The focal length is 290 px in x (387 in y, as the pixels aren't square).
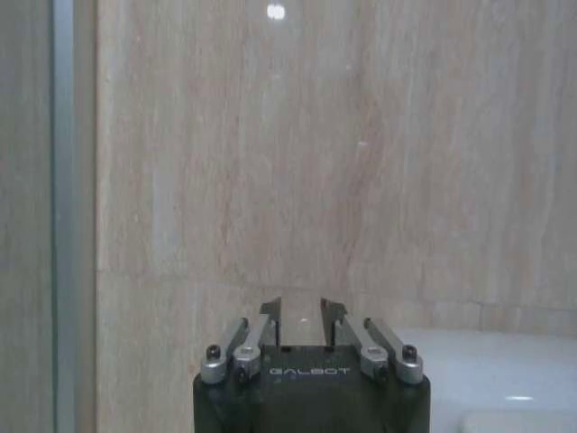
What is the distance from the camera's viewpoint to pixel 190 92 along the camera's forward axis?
400mm

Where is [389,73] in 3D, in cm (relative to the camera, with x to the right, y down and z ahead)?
(13.4, -14.8, 39.3)

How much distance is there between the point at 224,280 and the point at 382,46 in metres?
0.325

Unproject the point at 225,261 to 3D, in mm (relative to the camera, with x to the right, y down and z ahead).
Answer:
(-92, 44, 417)

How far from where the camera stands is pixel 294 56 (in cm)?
39.2

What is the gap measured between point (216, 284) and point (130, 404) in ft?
0.599

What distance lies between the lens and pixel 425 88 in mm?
392

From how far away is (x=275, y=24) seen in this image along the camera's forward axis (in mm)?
393

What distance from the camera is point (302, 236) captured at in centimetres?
40.0

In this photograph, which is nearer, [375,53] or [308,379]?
[308,379]

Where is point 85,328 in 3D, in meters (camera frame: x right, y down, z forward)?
(-0.292, 0.117, 0.415)

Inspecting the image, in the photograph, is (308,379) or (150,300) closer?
(308,379)

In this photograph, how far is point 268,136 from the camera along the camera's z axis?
0.401 meters

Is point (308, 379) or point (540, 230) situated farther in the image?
point (540, 230)

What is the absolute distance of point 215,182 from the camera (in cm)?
41.0

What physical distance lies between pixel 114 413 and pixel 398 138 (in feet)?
1.640

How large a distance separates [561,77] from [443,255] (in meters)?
0.246

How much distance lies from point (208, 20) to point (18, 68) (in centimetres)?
23.9

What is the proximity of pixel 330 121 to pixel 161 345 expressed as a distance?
338 mm

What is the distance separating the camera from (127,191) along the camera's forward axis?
0.410 metres

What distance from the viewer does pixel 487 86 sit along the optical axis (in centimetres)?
39.4
